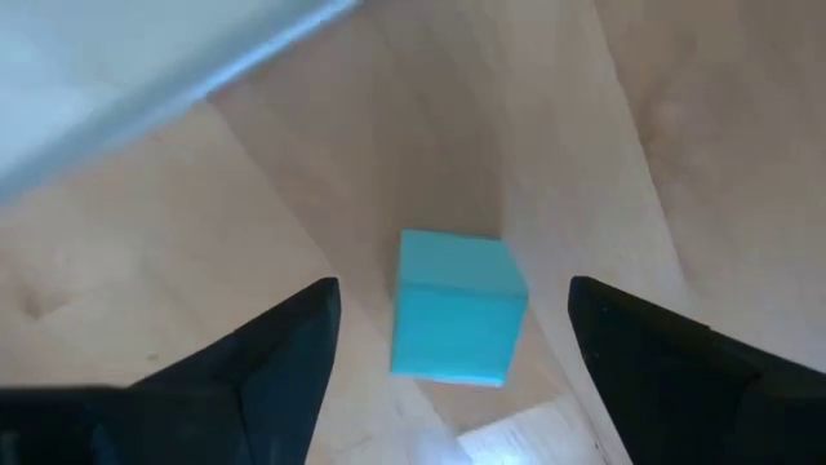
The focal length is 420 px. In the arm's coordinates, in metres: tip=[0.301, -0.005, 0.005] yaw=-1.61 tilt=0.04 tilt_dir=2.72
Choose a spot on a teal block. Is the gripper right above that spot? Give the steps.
Teal block: pixel (460, 289)
Where the gripper would land: (452, 302)
Offset right in the image ≈ 0.001 m
Offset up in the image ≈ 0.010 m
Image right, in the arm's axes = (cos(yaw), sin(yaw)) = (cos(-1.61), sin(-1.61)) = (-0.039, -0.999)
Image up, in the arm's axes = (-sin(yaw), cos(yaw)) = (0.999, -0.039)
Move = offset right * image right + offset up * image up = 0.001 * (-0.039, -0.999) + 0.010 * (0.999, -0.039) = (0.010, -0.001) m
Target = tip + move = (0.301, -0.005) + (0.010, -0.001) = (0.311, -0.006) m
Length of the move = sqrt(0.010^2 + (-0.001)^2) = 0.010 m
Lined up (within 0.02 m)? 0.010 < 0.02, so yes
